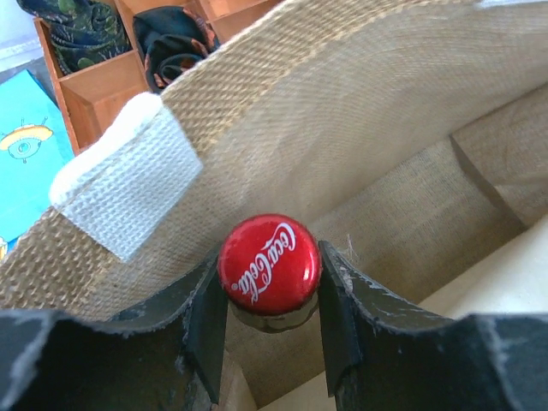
Report the depth value at the bottle seen at 269,261.
A) 3.5 centimetres
B) 18.8 centimetres
C) 6.1 centimetres
D) 10.8 centimetres
Answer: D
depth check: point 114,261 vs point 510,110, which is farther
A) point 510,110
B) point 114,261
Answer: A
Estimate depth: point 367,254.
A) 15.7 centimetres
B) 32.7 centimetres
C) 68.1 centimetres
Answer: B
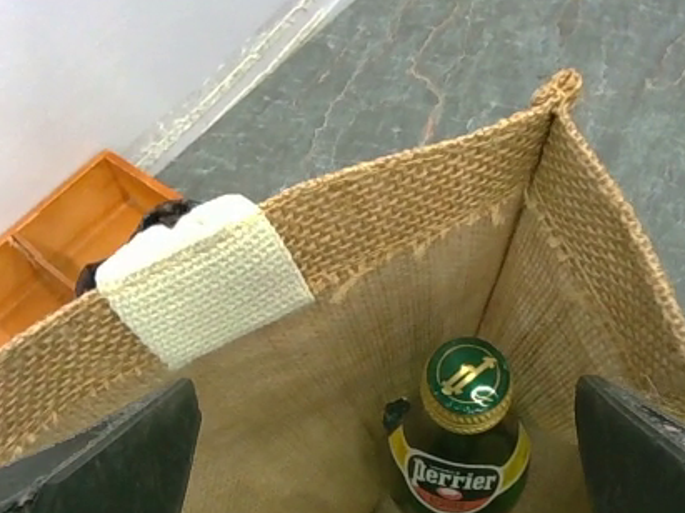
Report the depth value at point 530,288.
A) 18.4 centimetres
B) 39.8 centimetres
C) 86.0 centimetres
Answer: A
depth check: the open canvas bag seen at 400,209 vs point 639,512, which is farther
A) point 639,512
B) the open canvas bag seen at 400,209
Answer: B
Estimate depth: point 405,353.
A) 10.7 centimetres
B) 22.9 centimetres
Answer: B
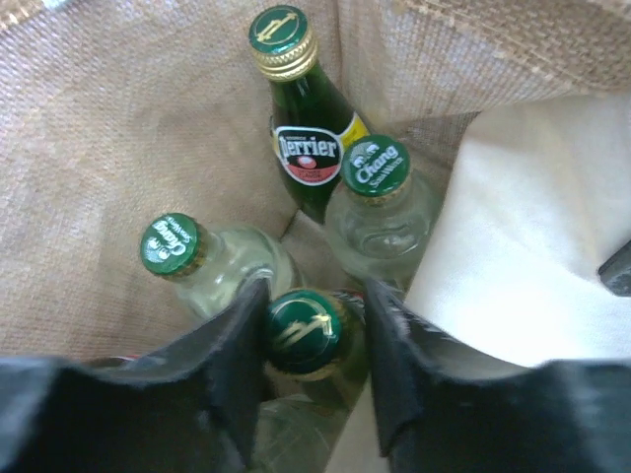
Report the depth value at the bag seen at 118,128.
A) 17.2 centimetres
B) 70.3 centimetres
C) 8.5 centimetres
D) 34.7 centimetres
Answer: A
depth check: the Perrier bottle seen at 308,148 vs point 612,44, which is farther
A) point 612,44
B) the Perrier bottle seen at 308,148
Answer: B
Estimate depth: point 385,84.
A) 16.4 centimetres
B) 8.6 centimetres
C) 2.4 centimetres
D) 4.5 centimetres
Answer: A
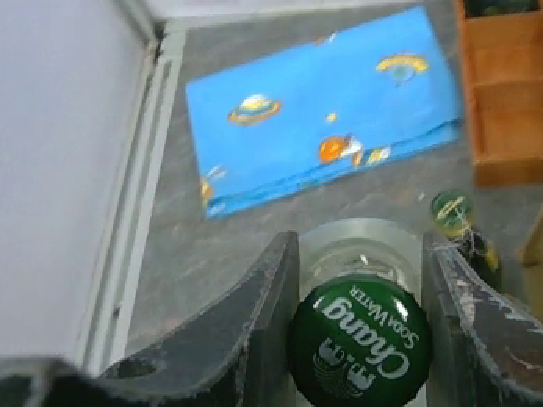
Report the depth value at point 208,108.
A) 68.8 centimetres
B) 20.1 centimetres
C) 127.3 centimetres
D) 37.2 centimetres
Answer: A
Estimate depth: point 539,309.
A) 25.0 centimetres
B) 183.3 centimetres
C) 94.3 centimetres
D) 48.5 centimetres
Answer: D
